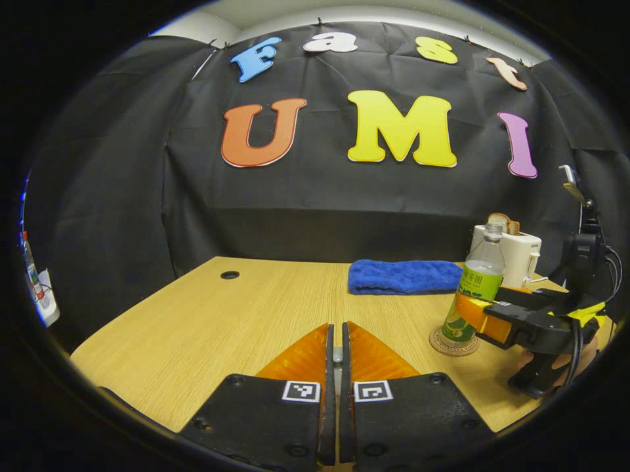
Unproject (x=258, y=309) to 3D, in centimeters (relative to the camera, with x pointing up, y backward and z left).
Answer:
(-15.4, -36.2, 10.9)

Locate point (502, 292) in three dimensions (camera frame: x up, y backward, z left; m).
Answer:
(-0.078, -0.172, -0.228)

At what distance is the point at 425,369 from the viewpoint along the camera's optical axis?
0.19 meters

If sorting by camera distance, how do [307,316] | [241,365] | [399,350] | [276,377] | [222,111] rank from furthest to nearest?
[222,111], [307,316], [399,350], [241,365], [276,377]

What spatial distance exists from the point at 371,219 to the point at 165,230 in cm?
73.1

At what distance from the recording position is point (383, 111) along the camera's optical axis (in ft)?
1.61

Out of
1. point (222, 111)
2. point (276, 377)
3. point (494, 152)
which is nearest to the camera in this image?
point (276, 377)

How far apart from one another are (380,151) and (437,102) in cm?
29.6

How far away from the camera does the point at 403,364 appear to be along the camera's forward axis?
0.08 metres

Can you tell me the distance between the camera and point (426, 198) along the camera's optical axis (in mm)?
507

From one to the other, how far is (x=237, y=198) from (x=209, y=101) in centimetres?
50.0

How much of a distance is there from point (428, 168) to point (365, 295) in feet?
1.38

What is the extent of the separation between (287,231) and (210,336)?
40.0cm

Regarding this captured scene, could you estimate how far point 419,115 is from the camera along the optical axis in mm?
468

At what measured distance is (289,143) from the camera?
56.7 centimetres

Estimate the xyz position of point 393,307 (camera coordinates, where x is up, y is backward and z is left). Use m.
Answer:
(-0.155, -0.356, -0.146)

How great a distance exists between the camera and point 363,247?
1.887 feet

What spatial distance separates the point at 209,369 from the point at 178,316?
0.534 feet

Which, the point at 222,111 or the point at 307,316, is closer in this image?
the point at 307,316

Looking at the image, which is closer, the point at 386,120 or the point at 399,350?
the point at 399,350

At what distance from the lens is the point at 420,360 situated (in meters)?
0.21

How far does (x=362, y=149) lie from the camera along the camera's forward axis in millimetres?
528

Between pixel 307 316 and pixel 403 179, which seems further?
pixel 403 179
